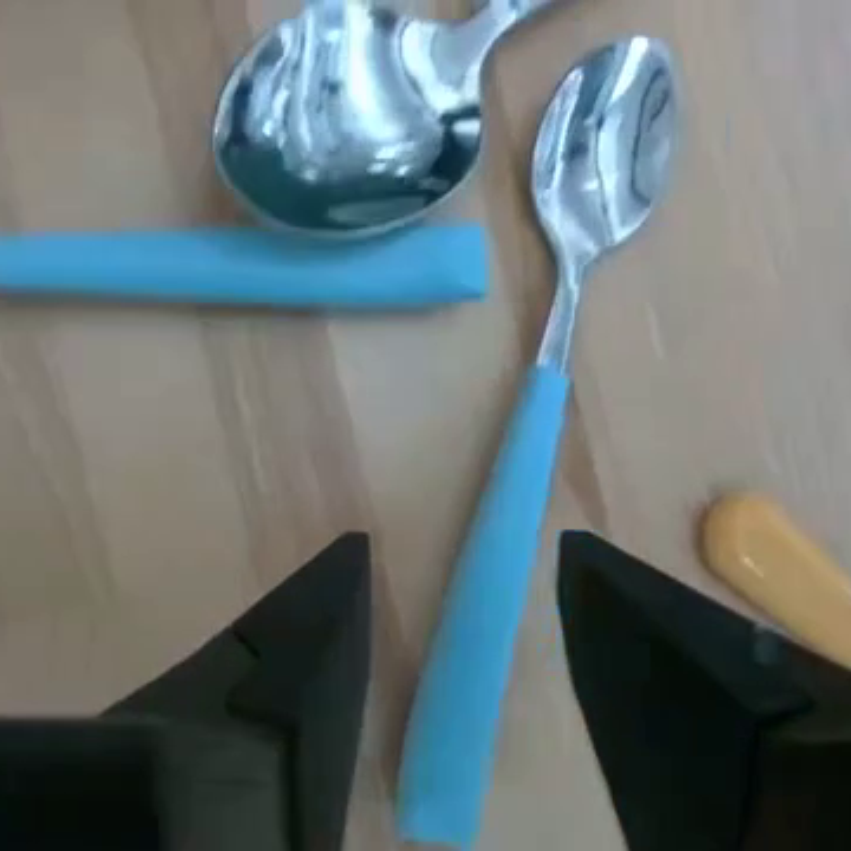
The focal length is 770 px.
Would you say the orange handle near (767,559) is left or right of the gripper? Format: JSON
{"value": "right"}
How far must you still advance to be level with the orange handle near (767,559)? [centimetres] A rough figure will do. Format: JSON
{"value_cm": 4}
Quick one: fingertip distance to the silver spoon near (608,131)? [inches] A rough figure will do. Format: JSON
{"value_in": 4}
